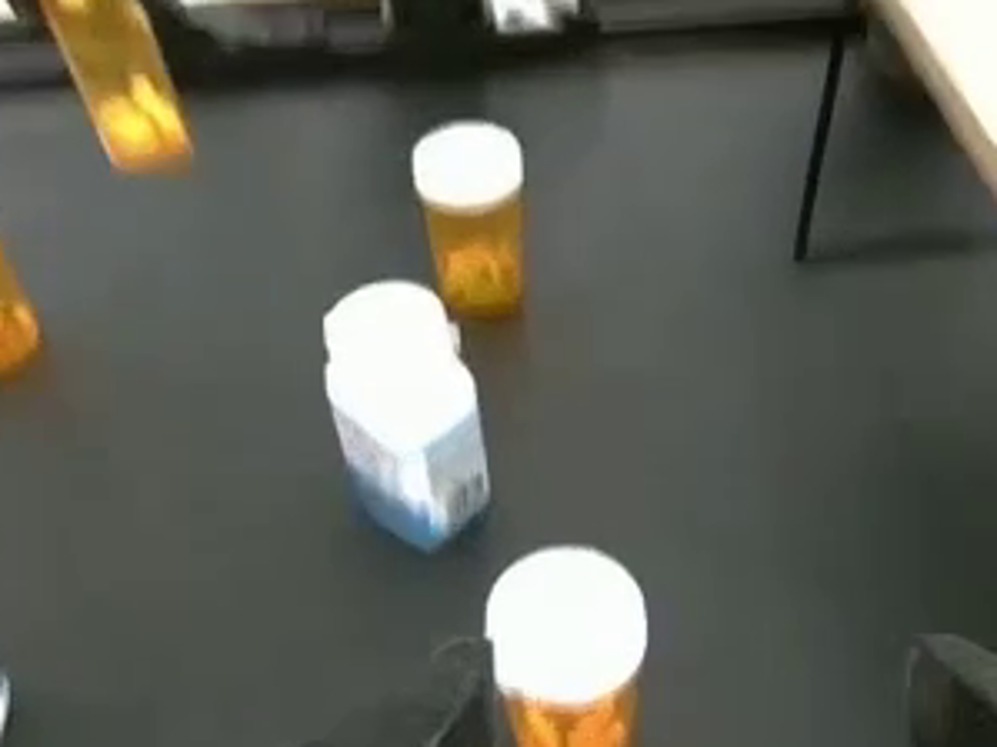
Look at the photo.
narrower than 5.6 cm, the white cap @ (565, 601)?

yes

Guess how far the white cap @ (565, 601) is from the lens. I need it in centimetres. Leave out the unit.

30.5

